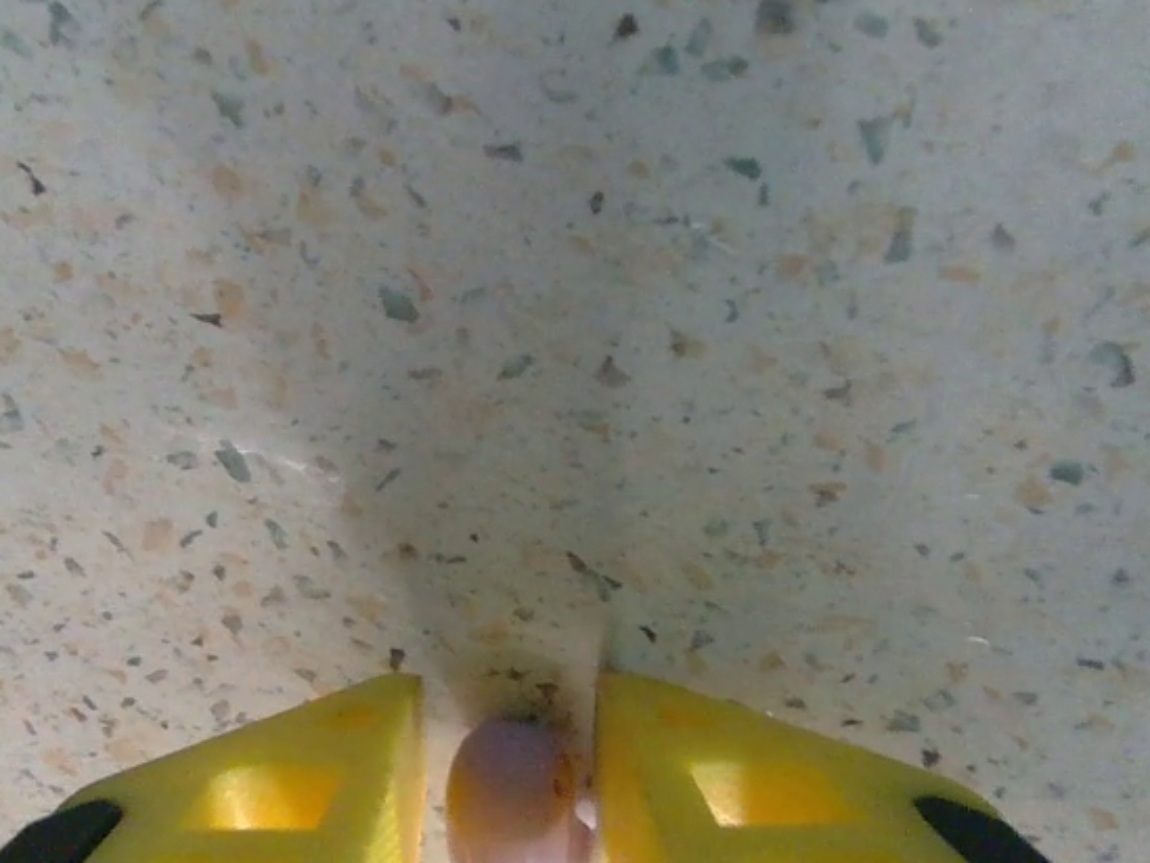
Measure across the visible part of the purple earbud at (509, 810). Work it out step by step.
Physical size ≈ 1.4 cm
Opposite edges: (447, 810), (577, 810)
Size in pixels = 577 − 447 = 130 px
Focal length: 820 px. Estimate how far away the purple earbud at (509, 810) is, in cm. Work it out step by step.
Distance = focal length × physical size ÷ size in pixels = 820 × 1.4 ÷ 130 = 8.8 cm
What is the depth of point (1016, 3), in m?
0.062
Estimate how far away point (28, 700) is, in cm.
10.8
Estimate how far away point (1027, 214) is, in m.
0.067
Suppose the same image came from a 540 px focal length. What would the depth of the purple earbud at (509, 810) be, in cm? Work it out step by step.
Distance = focal length × physical size ÷ size in pixels = 540 × 1.4 ÷ 130 = 5.8 cm
